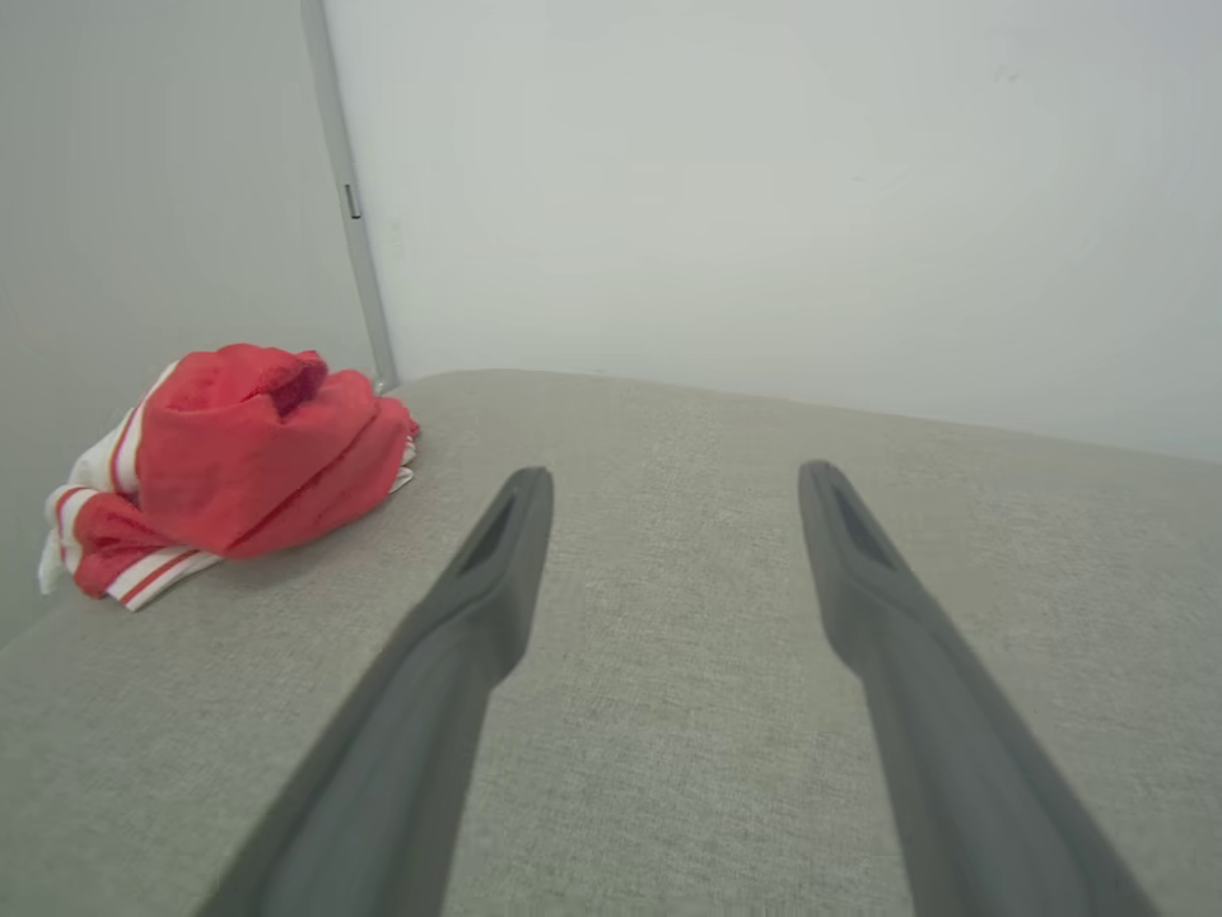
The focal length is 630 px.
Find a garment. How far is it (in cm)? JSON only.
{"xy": [237, 466], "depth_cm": 25.4}
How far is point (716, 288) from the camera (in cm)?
65.5
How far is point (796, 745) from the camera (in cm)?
22.8
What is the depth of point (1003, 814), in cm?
5.3
